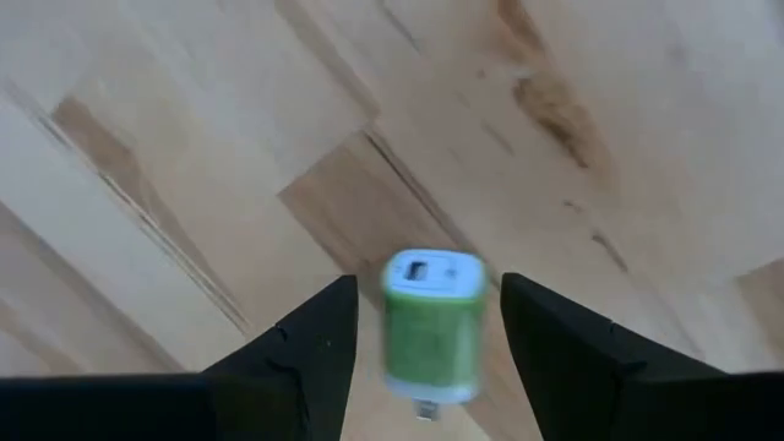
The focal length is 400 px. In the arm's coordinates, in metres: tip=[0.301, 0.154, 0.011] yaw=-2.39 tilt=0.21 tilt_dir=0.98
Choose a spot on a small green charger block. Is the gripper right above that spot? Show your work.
Small green charger block: pixel (434, 279)
Going straight down, the gripper lands at: (437, 286)
Gap right in the image ≈ 0.000 m
Gap up in the image ≈ 0.004 m
Image right, in the arm's axes = (cos(yaw), sin(yaw)) = (cos(-2.39), sin(-2.39)) = (-0.731, -0.683)
Image up, in the arm's axes = (-sin(yaw), cos(yaw)) = (0.683, -0.731)
Move = gap right × image right + gap up × image up = 0.000 × (-0.731, -0.683) + 0.004 × (0.683, -0.731) = (0.003, -0.003) m
Target = tip + move = (0.301, 0.154) + (0.003, -0.003) = (0.304, 0.151) m
Length of the move = √(0.003² + (-0.003)²) = 0.004 m
Lined up (within 0.02 m)? 0.004 < 0.02, so yes
